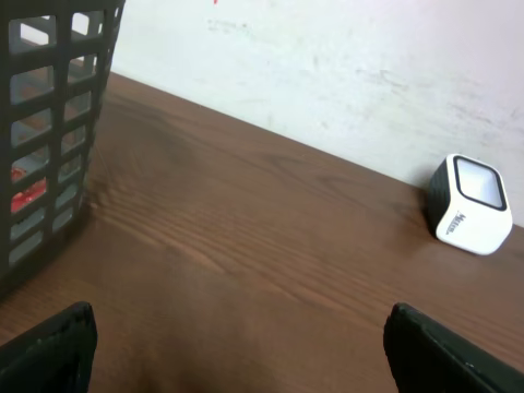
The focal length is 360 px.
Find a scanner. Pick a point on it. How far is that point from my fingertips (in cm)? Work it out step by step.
Where the fingertips would meet: at (235, 322), depth ≈ 9.5 cm
Scanner: at (469, 204), depth ≈ 45.5 cm
Ahead = object depth - fingertip depth = 45.5 - 9.5 = 36.0 cm
Right of the fingertips ≈ 30.0 cm
Down from the fingertips ≈ -2.4 cm
Distance = √(ahead² + right² + down²) = √(36.0² + 30.0² + (-2.4)²) = 46.9 cm
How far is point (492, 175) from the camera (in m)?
0.504
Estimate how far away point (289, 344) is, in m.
0.287
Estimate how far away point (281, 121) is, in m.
0.613
